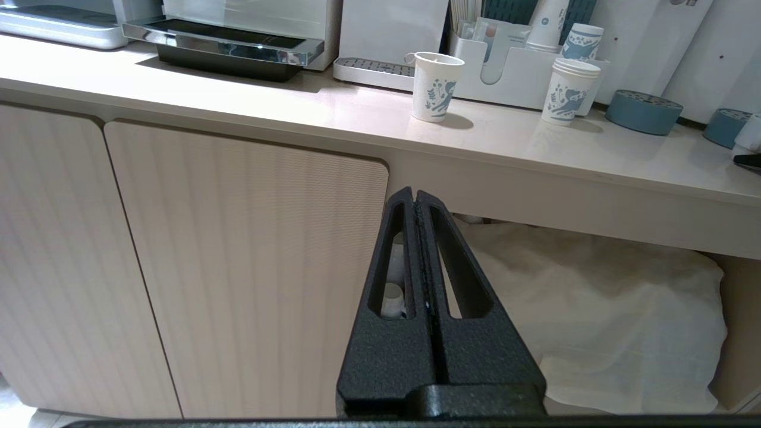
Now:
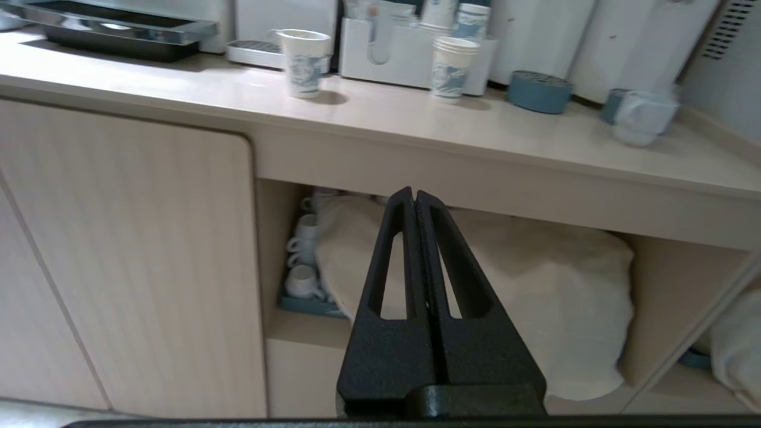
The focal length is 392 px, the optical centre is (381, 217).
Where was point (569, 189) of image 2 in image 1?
[707, 218]
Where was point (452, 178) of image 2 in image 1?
[589, 205]
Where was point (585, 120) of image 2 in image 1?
[690, 142]
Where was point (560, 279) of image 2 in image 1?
[657, 300]
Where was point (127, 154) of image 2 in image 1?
[257, 179]
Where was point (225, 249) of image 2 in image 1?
[338, 273]
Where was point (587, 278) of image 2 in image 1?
[682, 299]
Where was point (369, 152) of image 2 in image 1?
[509, 180]
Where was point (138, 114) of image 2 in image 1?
[275, 139]
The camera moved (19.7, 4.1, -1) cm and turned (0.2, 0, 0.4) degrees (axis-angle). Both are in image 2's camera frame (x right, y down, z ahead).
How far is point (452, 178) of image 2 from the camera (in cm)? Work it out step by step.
Same point in image 1: (589, 205)
Lens distortion: small
With the camera's turn undone = (589, 205) rotated by (-0.2, 0, -0.4) degrees = (589, 205)
Shift in x = 589 - 452 = 137 px
Pixels from centre = 589 - 381 = 208 px
Depth = (focal length * move right - pixels from centre * move ahead) / shift = (392 * 19.7 - 208 * (-1)) / 137 = (7722.4 - (-208)) / 137 = 7930.4 / 137 = 57.9 cm
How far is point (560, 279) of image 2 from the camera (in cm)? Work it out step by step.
Same point in image 1: (657, 300)
Lens distortion: small
With the camera's turn undone = (657, 300) rotated by (-0.2, 0, -0.4) degrees = (658, 299)
Shift in x = 658 - 560 = 98 px
Pixels from centre = 658 - 381 = 277 px
Depth = (focal length * move right - pixels from centre * move ahead) / shift = (392 * 19.7 - 277 * (-1)) / 98 = (7722.4 - (-277)) / 98 = 7999.4 / 98 = 81.6 cm
